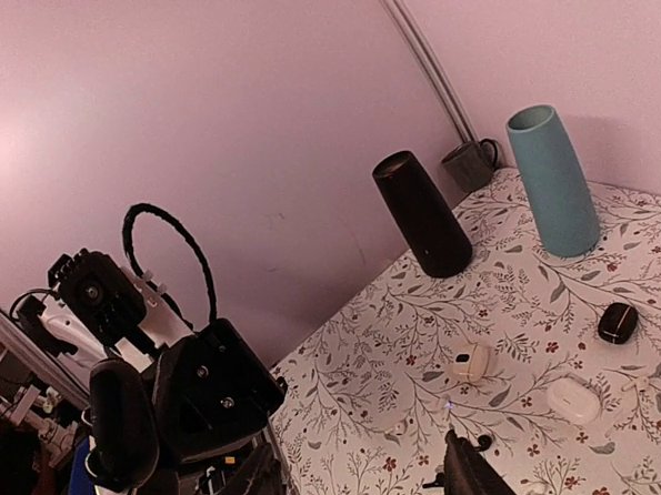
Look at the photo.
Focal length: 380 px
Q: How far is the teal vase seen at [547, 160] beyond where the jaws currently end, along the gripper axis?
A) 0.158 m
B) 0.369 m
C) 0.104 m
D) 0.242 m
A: B
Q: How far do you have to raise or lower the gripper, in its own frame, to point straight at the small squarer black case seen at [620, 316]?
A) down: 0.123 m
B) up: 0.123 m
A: A
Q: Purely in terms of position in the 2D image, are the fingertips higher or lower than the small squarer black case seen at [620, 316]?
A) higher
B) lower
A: B
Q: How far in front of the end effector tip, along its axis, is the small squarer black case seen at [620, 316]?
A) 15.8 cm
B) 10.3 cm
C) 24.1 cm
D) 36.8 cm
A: C
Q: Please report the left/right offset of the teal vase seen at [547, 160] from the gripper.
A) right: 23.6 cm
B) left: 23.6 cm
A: A
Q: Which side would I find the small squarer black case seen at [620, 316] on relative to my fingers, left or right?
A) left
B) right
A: B
